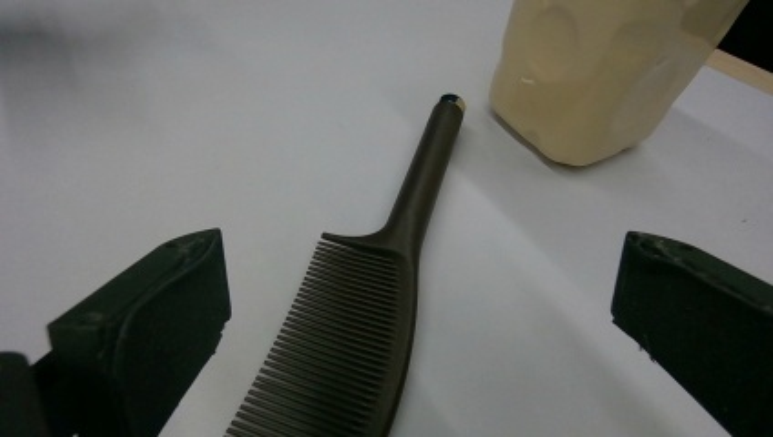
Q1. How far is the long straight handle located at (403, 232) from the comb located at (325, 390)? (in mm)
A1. I get 73 millimetres.

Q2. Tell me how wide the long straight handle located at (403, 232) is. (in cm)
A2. 1.7 centimetres or so.

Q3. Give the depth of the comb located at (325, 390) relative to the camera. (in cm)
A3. The comb located at (325, 390) sits about 13.7 centimetres away.

